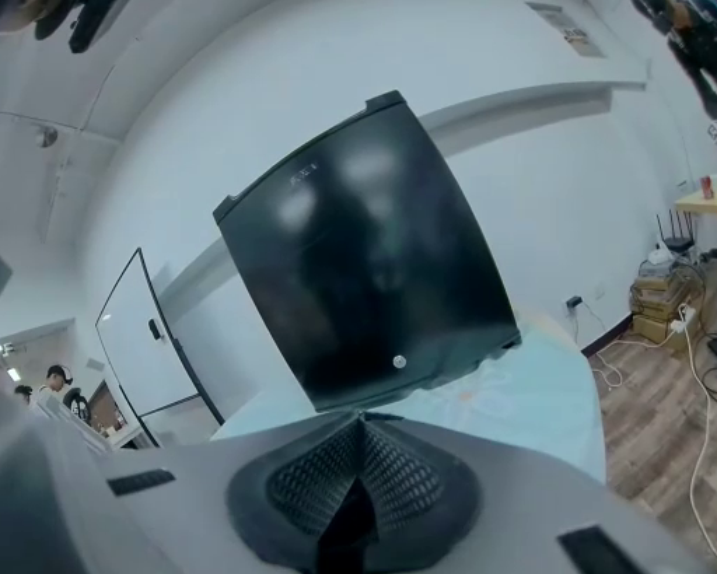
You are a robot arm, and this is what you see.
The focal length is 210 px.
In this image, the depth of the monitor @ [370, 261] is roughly 311 mm.
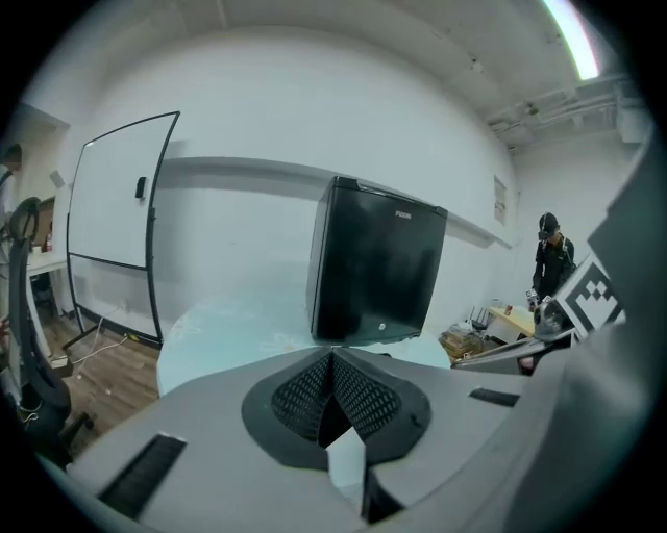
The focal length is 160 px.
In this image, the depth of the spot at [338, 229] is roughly 380 mm.
